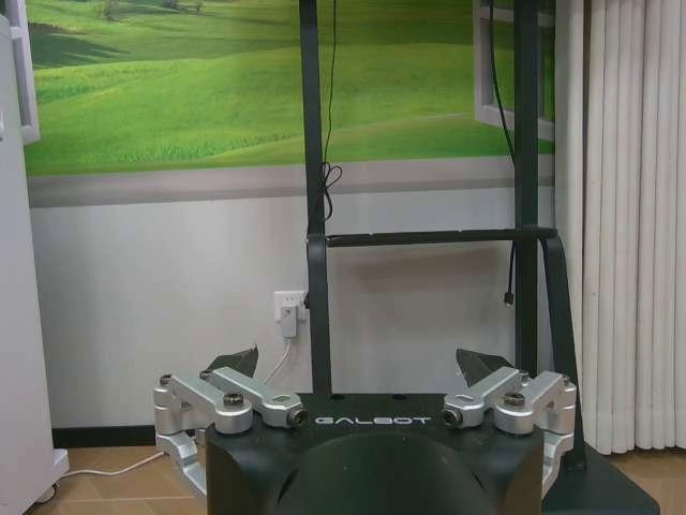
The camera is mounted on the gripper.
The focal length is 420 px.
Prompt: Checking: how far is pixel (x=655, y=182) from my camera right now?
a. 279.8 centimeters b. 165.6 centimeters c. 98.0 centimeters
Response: c.

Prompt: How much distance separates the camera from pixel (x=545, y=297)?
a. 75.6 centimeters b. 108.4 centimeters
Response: b.

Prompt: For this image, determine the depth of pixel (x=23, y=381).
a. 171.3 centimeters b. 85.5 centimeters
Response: b.

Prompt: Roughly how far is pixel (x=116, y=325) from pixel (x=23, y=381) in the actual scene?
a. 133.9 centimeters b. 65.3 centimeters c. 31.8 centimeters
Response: c.

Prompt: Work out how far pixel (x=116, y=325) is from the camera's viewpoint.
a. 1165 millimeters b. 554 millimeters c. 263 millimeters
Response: a.

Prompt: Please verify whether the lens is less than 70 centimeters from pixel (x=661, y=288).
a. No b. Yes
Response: a.

